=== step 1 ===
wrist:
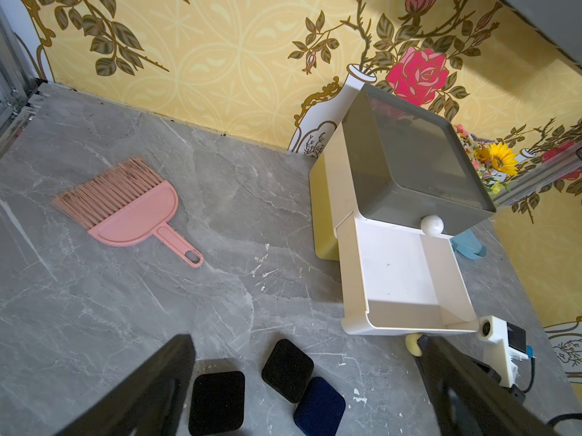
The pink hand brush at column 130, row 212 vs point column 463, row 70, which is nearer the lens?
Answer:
pink hand brush at column 130, row 212
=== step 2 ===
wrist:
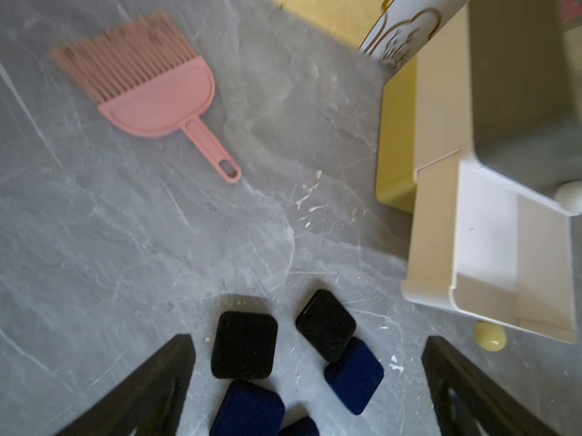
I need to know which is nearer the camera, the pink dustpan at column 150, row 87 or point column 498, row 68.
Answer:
point column 498, row 68
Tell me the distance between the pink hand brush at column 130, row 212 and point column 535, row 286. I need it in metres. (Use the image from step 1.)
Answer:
1.01
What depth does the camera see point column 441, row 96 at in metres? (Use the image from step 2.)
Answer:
0.27
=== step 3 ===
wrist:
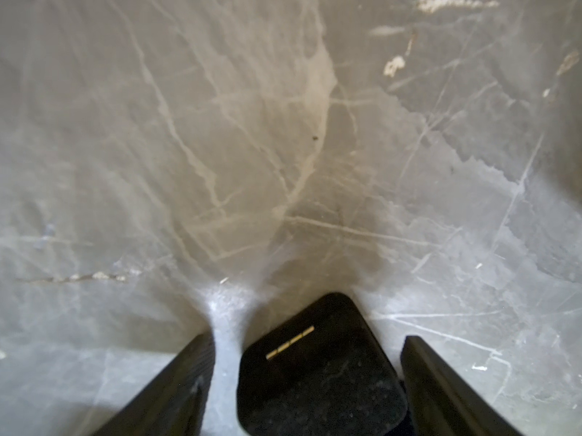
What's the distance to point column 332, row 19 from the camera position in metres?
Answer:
0.07
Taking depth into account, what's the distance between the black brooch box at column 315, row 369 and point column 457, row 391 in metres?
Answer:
0.04
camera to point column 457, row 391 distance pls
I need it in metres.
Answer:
0.07
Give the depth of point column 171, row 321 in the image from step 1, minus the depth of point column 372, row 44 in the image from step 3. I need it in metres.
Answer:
0.25
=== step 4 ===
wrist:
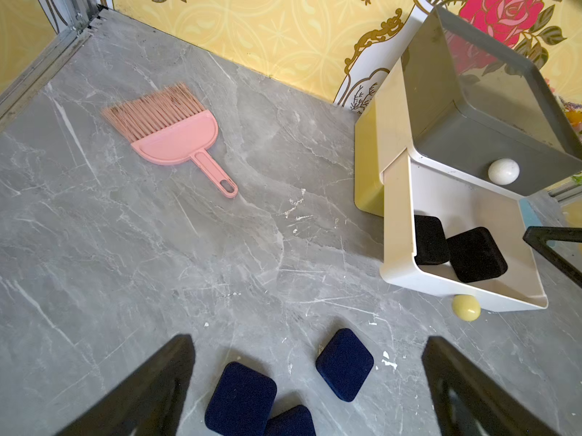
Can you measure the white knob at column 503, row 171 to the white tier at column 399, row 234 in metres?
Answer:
0.14
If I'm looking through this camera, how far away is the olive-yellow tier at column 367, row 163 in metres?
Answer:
0.40
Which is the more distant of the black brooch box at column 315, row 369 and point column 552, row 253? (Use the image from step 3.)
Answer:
point column 552, row 253
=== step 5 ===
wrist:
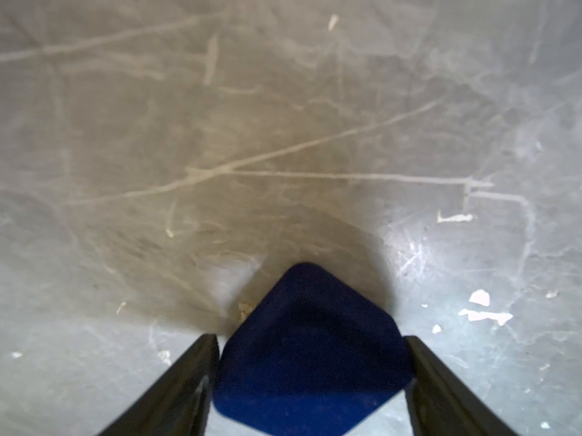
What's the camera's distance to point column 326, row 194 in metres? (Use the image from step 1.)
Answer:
0.45
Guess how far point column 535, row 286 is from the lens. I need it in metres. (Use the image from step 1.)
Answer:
0.68
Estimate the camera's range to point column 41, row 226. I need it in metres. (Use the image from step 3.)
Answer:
0.08
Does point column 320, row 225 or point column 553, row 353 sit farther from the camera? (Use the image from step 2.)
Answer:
point column 553, row 353
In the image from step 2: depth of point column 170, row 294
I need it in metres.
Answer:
0.25
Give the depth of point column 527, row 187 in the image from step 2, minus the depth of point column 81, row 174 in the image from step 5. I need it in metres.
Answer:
0.15
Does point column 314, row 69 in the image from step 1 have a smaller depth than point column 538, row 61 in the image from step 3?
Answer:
nope
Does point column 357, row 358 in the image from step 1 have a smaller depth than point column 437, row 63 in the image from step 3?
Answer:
nope
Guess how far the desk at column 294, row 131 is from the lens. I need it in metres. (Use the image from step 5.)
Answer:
0.07
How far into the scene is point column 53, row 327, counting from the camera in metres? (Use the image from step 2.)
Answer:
0.22
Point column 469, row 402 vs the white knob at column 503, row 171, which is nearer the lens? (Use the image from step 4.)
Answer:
point column 469, row 402
